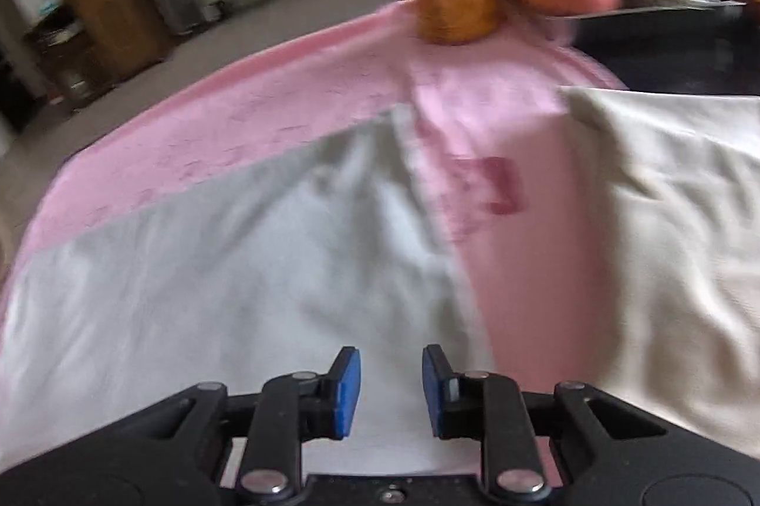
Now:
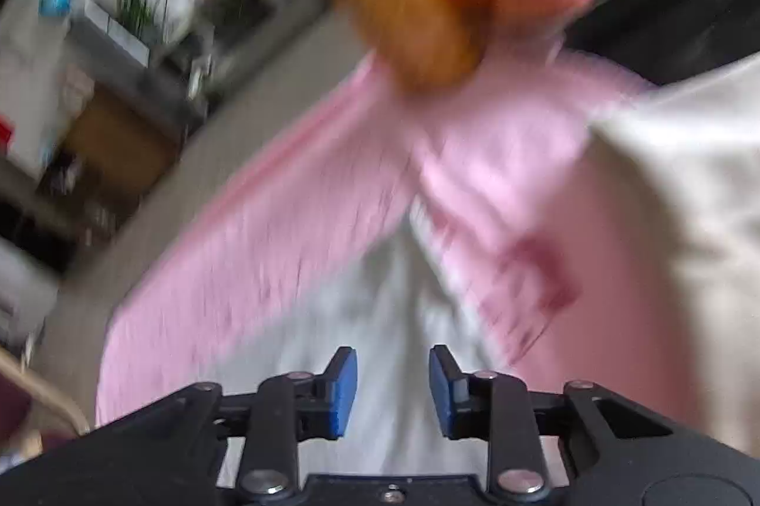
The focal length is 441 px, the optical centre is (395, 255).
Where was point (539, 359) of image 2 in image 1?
[478, 245]
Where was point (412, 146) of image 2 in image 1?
[414, 74]
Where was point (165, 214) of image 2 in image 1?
[137, 101]
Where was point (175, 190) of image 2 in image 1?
[154, 83]
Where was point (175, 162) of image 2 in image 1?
[164, 57]
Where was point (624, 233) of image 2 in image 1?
[576, 168]
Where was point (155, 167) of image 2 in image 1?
[143, 55]
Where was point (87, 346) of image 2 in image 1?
[18, 205]
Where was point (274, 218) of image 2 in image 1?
[266, 99]
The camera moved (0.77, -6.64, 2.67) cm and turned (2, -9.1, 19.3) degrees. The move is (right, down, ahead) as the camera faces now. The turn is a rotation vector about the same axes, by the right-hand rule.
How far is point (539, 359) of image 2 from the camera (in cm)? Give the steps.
Same point in image 1: (478, 245)
Lens distortion: too large to triangulate
Depth by eye ≈ 19.8 cm
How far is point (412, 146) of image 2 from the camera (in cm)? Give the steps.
Same point in image 1: (414, 74)
Lens distortion: too large to triangulate
Depth by eye ≈ 33.3 cm
